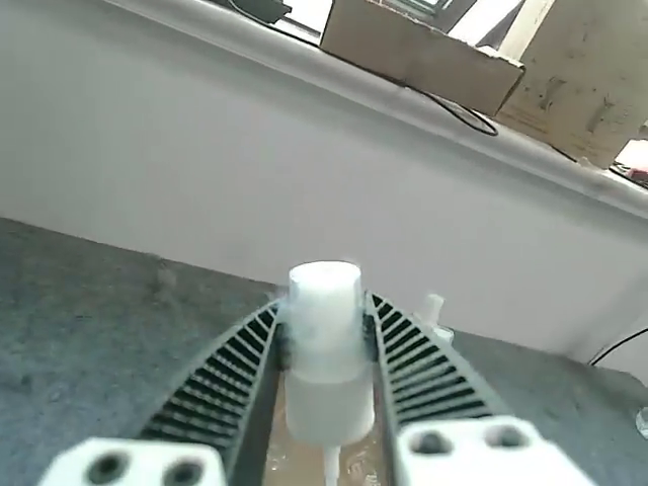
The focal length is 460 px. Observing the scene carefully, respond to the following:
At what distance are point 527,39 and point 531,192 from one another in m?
0.169

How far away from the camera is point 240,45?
0.412 meters

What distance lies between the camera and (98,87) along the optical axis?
1.382ft

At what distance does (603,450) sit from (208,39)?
600 millimetres

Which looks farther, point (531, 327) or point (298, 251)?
point (531, 327)

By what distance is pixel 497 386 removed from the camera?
54.7cm

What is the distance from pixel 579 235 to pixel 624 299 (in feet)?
0.489

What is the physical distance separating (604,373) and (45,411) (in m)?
0.707

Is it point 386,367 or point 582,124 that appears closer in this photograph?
point 386,367

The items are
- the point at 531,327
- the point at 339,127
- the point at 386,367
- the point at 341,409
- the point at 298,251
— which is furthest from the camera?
the point at 531,327

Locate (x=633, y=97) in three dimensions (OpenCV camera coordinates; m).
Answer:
(0.342, -0.160, 0.506)

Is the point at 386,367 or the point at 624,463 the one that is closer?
the point at 386,367

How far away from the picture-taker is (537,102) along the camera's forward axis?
1.644 feet

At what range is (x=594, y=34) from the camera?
0.471 metres

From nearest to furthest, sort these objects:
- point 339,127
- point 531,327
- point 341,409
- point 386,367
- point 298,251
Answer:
1. point 386,367
2. point 341,409
3. point 339,127
4. point 298,251
5. point 531,327

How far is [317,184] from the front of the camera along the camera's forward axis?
498 mm

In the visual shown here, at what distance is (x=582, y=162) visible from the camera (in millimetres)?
527

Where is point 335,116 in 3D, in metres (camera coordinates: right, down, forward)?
(0.012, -0.128, 0.466)

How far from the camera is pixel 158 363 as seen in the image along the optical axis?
38.4cm

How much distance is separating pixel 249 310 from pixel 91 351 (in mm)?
161

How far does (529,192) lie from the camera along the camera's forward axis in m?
0.544

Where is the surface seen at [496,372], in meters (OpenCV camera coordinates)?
(0.216, 0.162, 0.573)

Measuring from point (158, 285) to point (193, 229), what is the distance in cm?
7.1
